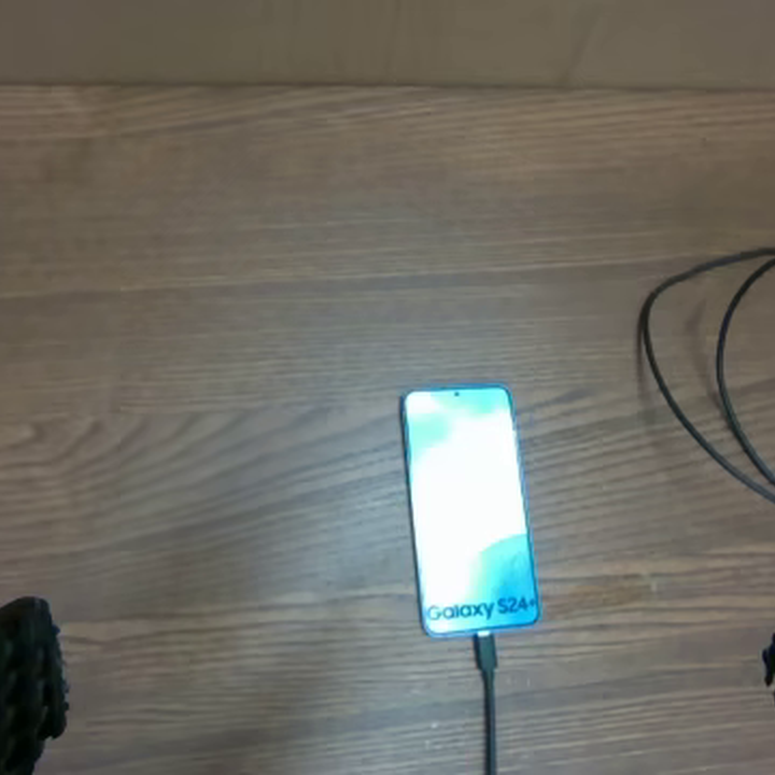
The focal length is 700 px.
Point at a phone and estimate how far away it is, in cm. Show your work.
Location: (474, 556)
Edge pixels: (458, 388), (482, 628)
Size in pixels = sqrt((482 - 458)^2 + (628 - 388)^2) = 241 px
Real size: about 15.5 cm
Distance = focal length * real size / size in pixels = 700 * 15.5 / 241 = 45.0 cm
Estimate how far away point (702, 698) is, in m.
0.451
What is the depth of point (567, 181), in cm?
54.6
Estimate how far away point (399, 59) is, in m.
0.526
